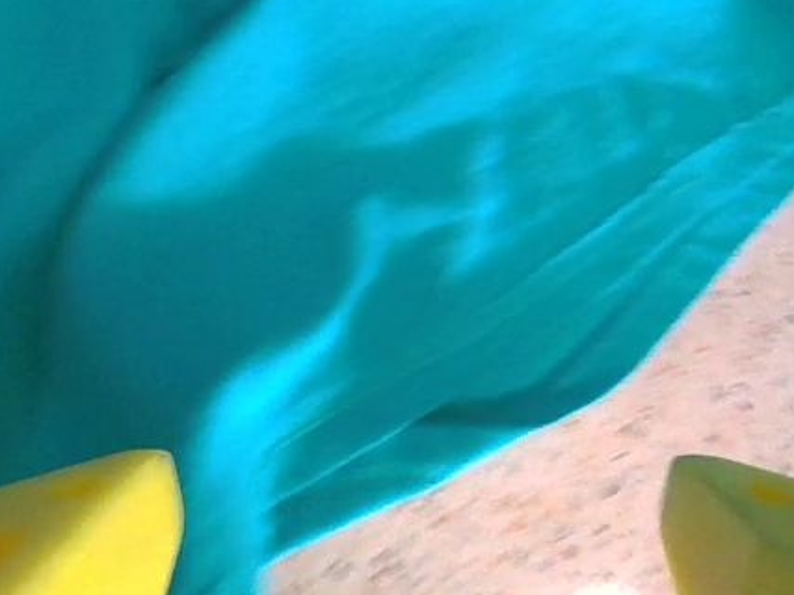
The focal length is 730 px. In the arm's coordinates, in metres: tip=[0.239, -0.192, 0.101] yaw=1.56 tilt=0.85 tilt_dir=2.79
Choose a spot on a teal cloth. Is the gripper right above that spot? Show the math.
Teal cloth: pixel (300, 132)
Where the gripper would land: (285, 477)
Gap right in the picture ≈ -0.003 m
Gap up in the picture ≈ 0.088 m
Picture right, in the arm's axes = (cos(yaw), sin(yaw)) = (cos(1.56), sin(1.56)) = (0.011, 1.000)
Picture up, in the arm's axes = (-sin(yaw), cos(yaw)) = (-1.000, 0.011)
Move = gap right × picture right + gap up × picture up = -0.003 × (0.011, 1.000) + 0.088 × (-1.000, 0.011) = (-0.088, -0.002) m
New position = tip + move = (0.239, -0.192) + (-0.088, -0.002) = (0.151, -0.194) m
Length of the move = √((-0.088)² + (-0.002)²) = 0.088 m
Lined up (within 0.02 m)? 0.088 ≥ 0.02, so no
